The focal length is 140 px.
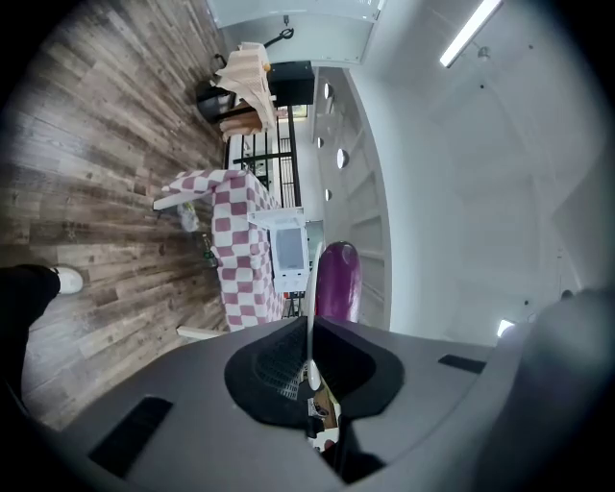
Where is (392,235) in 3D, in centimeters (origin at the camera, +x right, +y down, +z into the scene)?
(116.4, -11.9, 182.8)

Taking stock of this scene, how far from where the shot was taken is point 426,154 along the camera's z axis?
178.5 cm

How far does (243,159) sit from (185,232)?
1321mm

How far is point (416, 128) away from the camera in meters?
1.762

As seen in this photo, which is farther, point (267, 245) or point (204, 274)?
point (204, 274)

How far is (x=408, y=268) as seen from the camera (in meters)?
1.860

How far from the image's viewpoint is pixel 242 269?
0.696 metres

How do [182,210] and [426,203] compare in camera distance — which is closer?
[182,210]

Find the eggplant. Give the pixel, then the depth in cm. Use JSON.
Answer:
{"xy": [339, 280], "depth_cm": 13.2}

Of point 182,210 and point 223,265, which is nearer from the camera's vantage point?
point 223,265

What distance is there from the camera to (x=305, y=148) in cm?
621.8

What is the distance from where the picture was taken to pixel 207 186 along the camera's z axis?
645 millimetres

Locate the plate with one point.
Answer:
(310,308)

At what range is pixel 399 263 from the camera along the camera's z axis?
1850 mm

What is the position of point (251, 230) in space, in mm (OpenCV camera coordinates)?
(-277, -71, 681)

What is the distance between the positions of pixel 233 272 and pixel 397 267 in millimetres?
2021

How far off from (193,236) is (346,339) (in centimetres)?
150.7

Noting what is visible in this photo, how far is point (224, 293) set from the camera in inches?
27.51

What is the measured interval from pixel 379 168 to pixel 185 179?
220.5cm
